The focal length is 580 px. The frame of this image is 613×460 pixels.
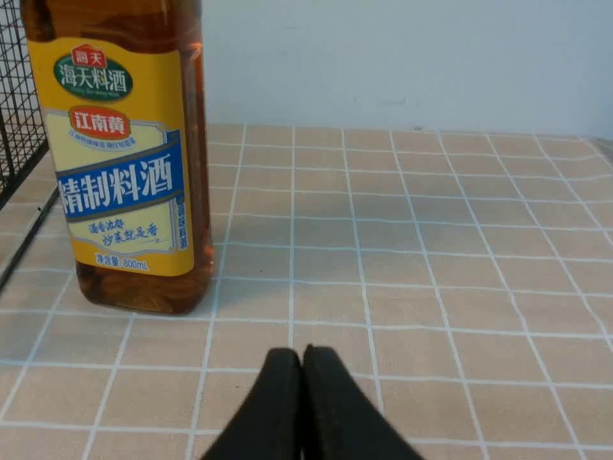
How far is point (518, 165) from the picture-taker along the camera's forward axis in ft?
1.761

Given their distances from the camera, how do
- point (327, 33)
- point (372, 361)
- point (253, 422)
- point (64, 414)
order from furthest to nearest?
1. point (327, 33)
2. point (372, 361)
3. point (64, 414)
4. point (253, 422)

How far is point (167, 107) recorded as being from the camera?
0.263m

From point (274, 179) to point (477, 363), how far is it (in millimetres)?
235

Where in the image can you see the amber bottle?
[117,160]

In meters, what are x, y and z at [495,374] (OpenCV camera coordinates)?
(0.105, 0.081, 0.327)

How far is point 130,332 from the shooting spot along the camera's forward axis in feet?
1.103

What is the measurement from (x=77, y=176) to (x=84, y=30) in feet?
0.250

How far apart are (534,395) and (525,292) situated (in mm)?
88

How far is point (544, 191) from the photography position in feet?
1.644

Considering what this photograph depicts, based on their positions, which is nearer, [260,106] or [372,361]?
[372,361]

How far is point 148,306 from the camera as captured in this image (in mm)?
342

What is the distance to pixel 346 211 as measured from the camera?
0.459m

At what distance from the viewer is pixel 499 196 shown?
1.610 ft

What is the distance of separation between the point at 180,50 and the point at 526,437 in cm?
25.0

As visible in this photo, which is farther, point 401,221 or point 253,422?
point 401,221

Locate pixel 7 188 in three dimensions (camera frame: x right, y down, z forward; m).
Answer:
(-0.201, -0.028, 0.385)

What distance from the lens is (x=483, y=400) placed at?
312 mm
